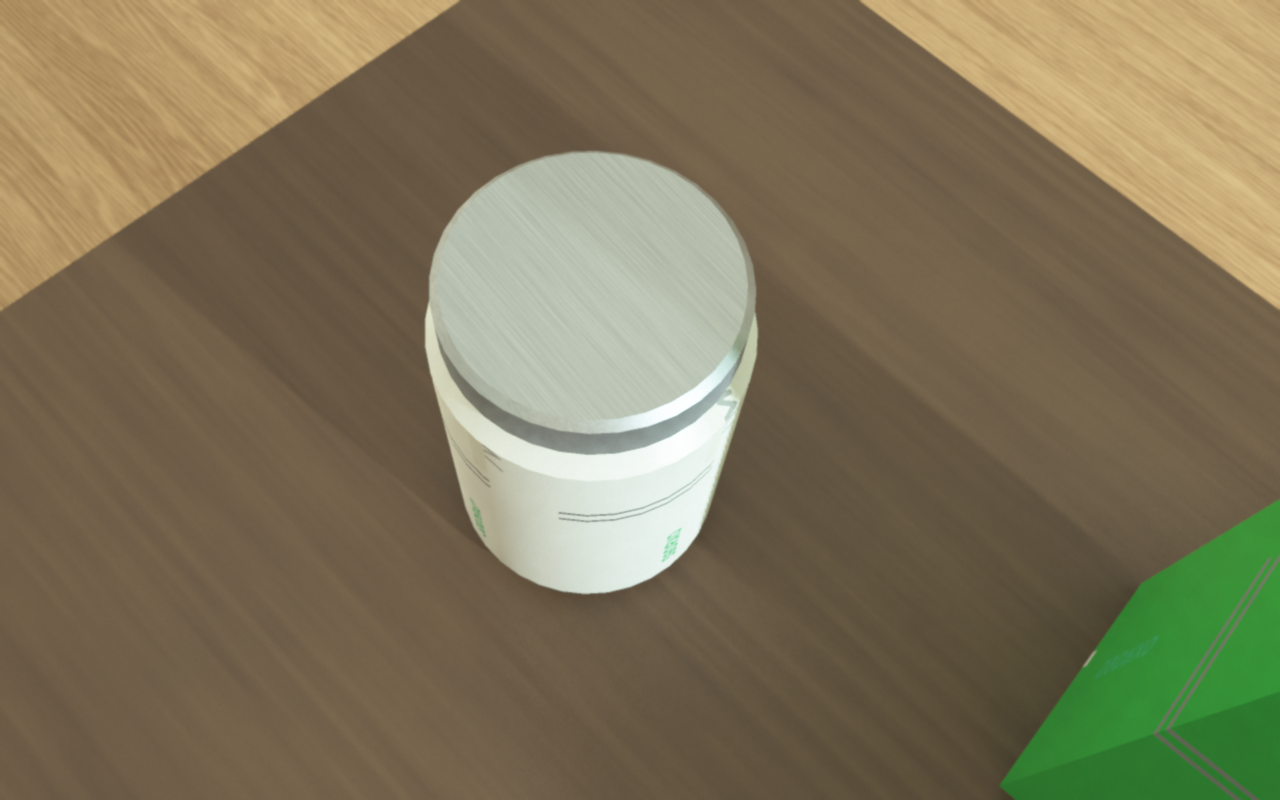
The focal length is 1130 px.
(1) which of the spot at (630,386) and the spot at (273,433) does the camera see from farther away
(a) the spot at (630,386) (b) the spot at (273,433)
Solution: b
(2) The spot at (1161,533) or the spot at (747,272), farther from camera?
(a) the spot at (1161,533) (b) the spot at (747,272)
Solution: a
(3) For the log: distance between the jar located at (590,363) and the spot at (708,227)?
(a) 4 cm (b) 2 cm (c) 7 cm (d) 13 cm
Solution: a
